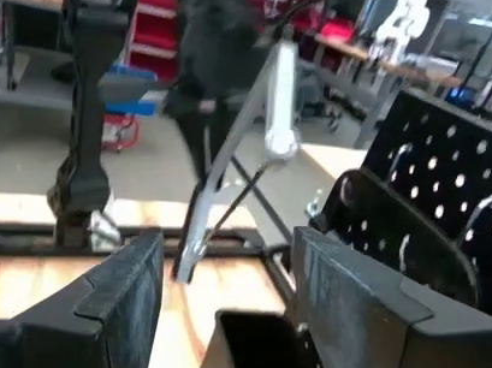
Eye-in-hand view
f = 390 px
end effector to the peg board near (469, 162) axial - 15.1 centimetres.
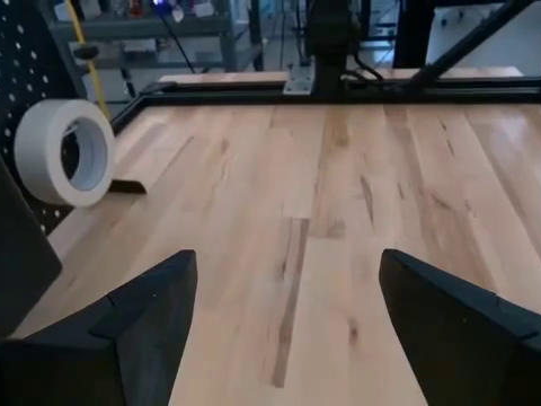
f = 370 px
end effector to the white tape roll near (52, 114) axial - 26.3 centimetres.
